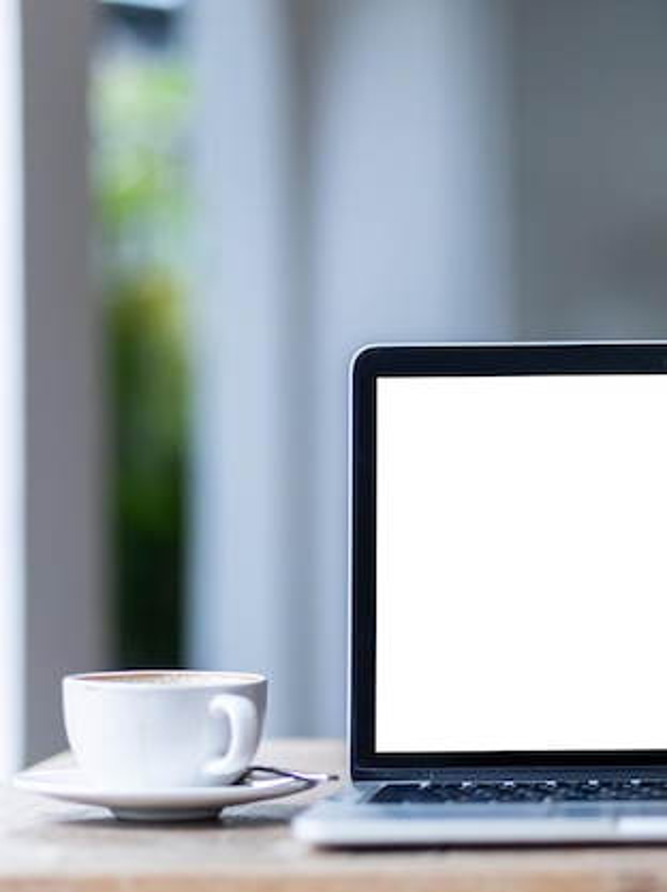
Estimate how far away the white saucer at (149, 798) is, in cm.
148.6
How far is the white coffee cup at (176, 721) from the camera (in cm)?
149.3
